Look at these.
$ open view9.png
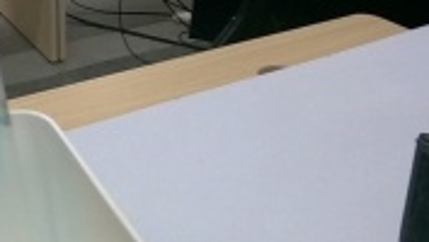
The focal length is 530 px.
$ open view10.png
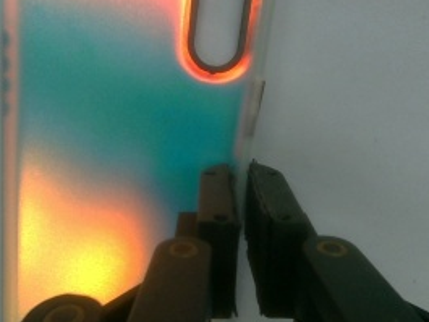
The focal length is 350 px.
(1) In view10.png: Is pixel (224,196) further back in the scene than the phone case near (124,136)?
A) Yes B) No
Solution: B
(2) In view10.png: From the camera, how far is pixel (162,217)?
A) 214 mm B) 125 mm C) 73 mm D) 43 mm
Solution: B
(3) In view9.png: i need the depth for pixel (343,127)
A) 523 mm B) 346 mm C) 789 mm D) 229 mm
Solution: A
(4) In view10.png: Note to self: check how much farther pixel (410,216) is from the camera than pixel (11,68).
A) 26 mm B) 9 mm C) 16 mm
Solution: A
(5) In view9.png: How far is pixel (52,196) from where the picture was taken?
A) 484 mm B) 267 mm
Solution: B
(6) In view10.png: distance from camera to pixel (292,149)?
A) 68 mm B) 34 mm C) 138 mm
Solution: C
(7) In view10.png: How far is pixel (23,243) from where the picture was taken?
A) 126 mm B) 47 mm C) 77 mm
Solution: A
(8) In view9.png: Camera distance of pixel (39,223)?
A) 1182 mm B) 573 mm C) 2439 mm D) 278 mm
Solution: D
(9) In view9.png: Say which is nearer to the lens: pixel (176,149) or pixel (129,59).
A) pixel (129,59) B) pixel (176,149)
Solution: B
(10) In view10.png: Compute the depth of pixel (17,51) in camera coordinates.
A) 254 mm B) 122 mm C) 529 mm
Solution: B
